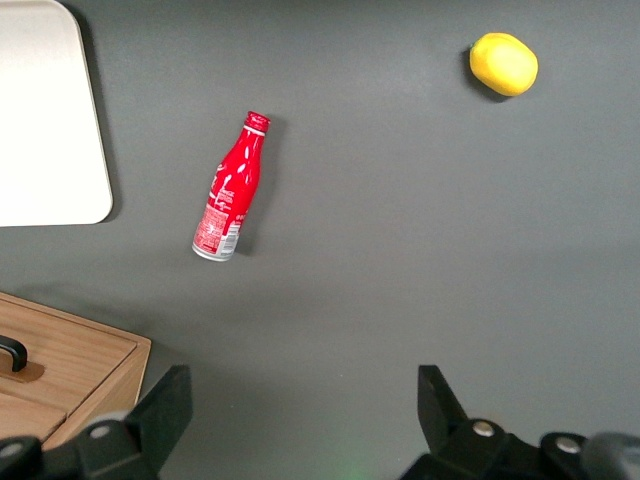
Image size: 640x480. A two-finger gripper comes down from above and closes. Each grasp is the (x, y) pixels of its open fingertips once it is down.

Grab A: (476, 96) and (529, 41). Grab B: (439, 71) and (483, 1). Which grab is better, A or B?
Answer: A

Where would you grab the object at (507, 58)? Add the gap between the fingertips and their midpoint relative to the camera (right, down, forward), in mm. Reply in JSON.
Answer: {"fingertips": [[477, 93], [521, 36]], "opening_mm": 75, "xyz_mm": [204, -204, 446]}

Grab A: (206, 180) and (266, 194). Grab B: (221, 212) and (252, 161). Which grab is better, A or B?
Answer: A

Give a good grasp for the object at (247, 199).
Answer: [[209, 175], [263, 197]]

